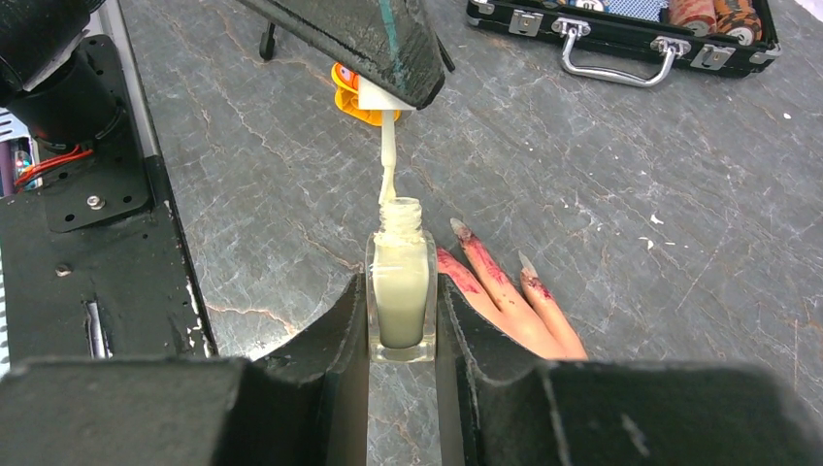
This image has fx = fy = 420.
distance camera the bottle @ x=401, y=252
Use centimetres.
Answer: 11.8 cm
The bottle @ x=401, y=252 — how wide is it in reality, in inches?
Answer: 0.8 in
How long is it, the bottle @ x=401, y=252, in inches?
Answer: 1.9 in
